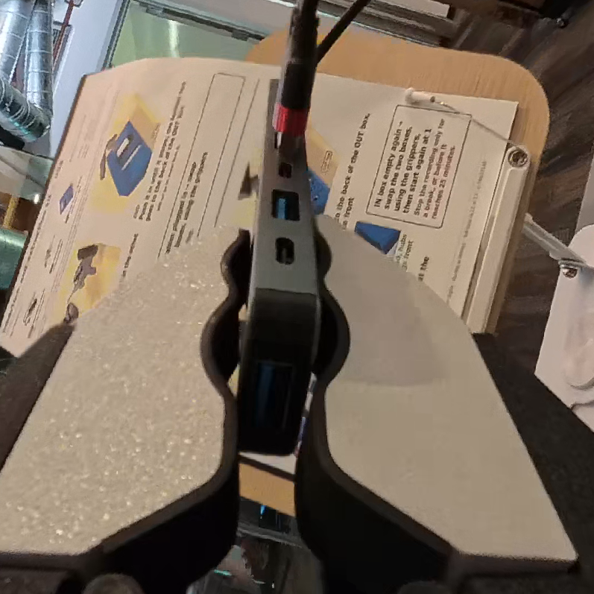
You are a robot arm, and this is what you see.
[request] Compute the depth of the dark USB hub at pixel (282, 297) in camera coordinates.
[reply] about 8.9 cm
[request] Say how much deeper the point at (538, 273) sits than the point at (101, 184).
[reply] about 172.3 cm
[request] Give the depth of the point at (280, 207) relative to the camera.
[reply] about 11.3 cm
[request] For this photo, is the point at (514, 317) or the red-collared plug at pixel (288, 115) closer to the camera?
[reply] the red-collared plug at pixel (288, 115)
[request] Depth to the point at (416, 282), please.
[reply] about 10.7 cm
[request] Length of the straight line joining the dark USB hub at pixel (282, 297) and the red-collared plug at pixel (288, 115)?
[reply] about 5.5 cm
